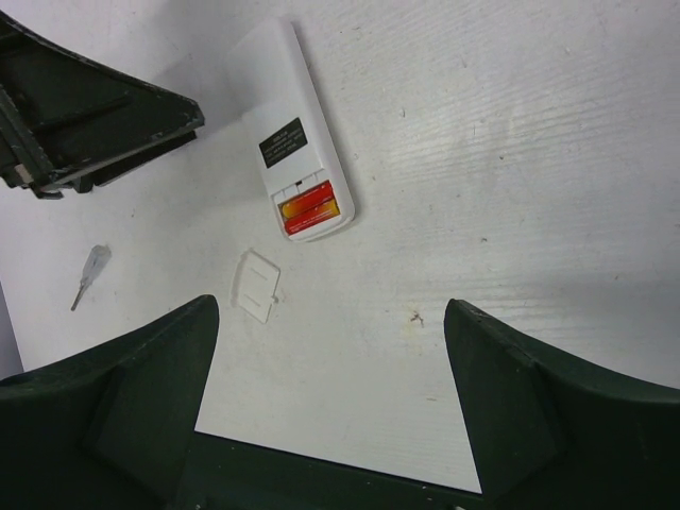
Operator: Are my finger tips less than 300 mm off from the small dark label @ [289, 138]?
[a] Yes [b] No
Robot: a
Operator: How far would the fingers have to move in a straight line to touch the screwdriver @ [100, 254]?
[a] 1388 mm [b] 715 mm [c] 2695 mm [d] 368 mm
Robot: d
